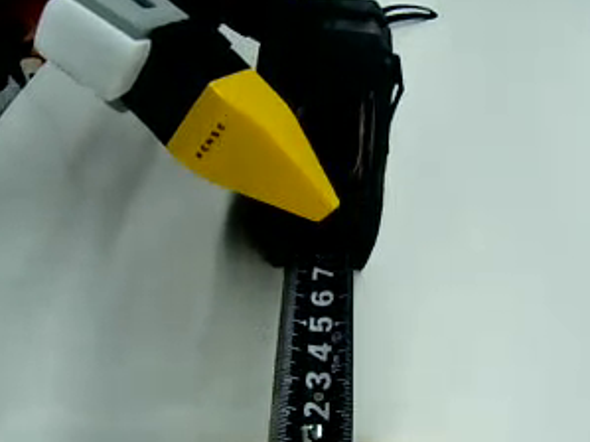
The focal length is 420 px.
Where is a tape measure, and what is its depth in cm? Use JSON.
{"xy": [312, 413], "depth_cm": 11.6}
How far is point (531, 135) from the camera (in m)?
0.21
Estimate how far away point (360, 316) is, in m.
0.15
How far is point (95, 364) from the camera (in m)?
0.15
